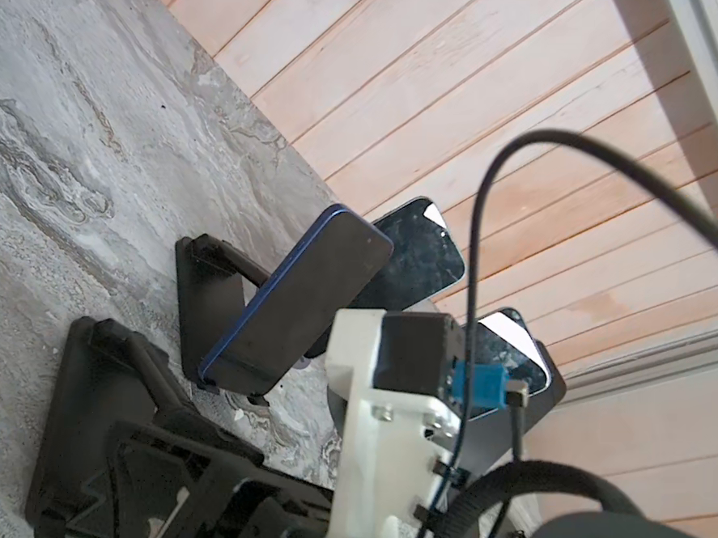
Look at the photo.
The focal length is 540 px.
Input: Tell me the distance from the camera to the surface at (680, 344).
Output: about 98.4 cm
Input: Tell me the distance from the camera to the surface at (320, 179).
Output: about 71.9 cm
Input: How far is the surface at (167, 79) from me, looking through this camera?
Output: about 50.7 cm
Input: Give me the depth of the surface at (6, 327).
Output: about 26.7 cm
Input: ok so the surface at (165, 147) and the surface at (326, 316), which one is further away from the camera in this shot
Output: the surface at (165, 147)
